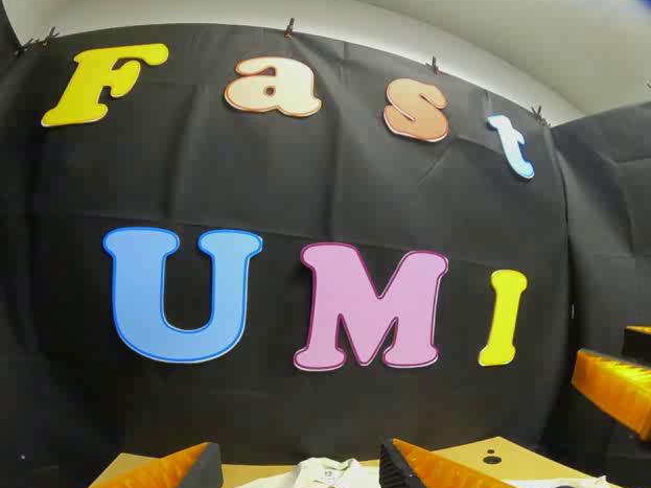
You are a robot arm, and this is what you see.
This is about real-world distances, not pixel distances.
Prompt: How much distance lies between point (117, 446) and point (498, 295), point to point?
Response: 42.5in

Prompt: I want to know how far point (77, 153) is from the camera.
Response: 24.1in

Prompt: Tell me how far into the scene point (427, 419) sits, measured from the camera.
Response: 27.9in

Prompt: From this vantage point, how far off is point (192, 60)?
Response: 28.1in

